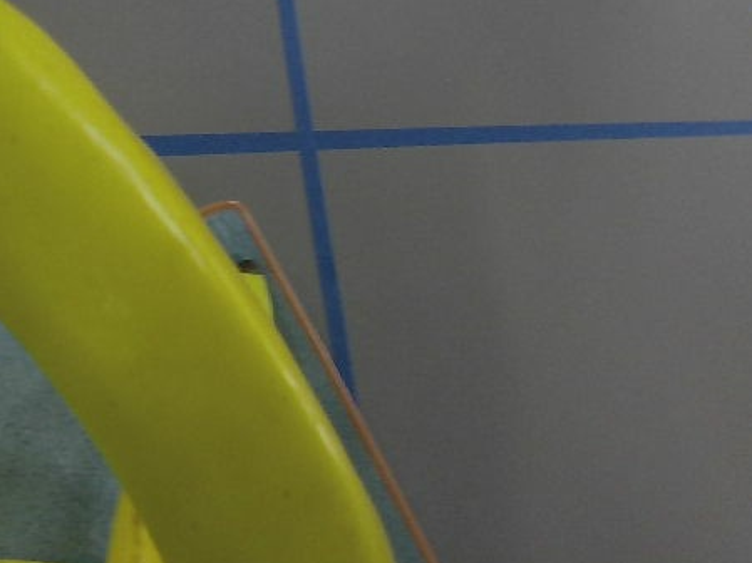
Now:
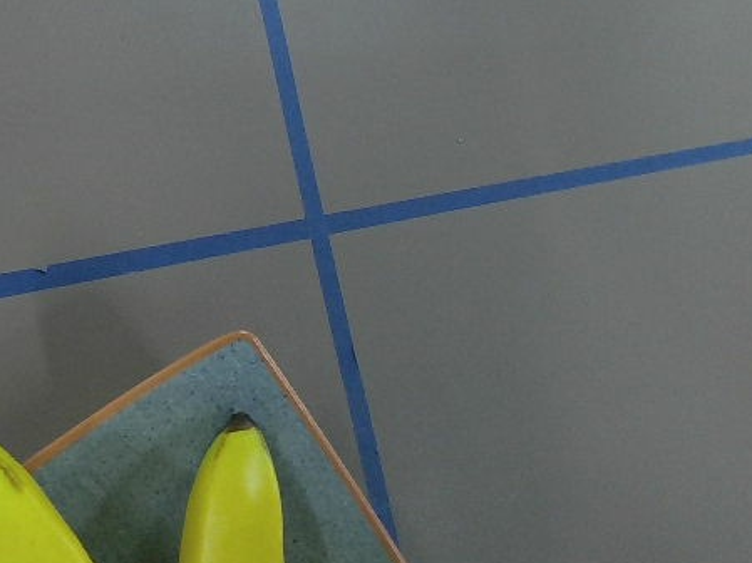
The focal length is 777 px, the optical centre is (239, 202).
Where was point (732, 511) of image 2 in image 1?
[605, 479]
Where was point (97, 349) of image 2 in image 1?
hidden
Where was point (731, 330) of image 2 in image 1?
[621, 311]
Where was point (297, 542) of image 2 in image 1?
hidden
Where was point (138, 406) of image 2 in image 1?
hidden
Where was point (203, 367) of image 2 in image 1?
hidden
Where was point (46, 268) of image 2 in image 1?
out of view
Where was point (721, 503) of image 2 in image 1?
[595, 470]
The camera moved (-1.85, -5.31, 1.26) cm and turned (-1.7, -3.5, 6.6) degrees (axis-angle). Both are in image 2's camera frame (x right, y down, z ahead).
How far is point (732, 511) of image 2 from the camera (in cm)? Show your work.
Match in image 1: (605, 479)
Lens distortion: small
Without the rotation = (605, 479) rotated by (1.7, 3.5, -6.6) degrees = (690, 414)
Parallax in y = 414 - 511 = -97 px
Pixels from centre = 414 - 202 = 212 px
Depth = (focal length * move down - pixels from centre * move ahead) / parallax = (777 * (-5.31) - 212 * 1.26) / (-97) = (-4125.87 - 267.12) / (-97) = -4392.99 / (-97) = 45.3 cm
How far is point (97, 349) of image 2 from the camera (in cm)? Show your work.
Match in image 1: hidden, so can't triangulate
Estimated depth ~ 34.1 cm
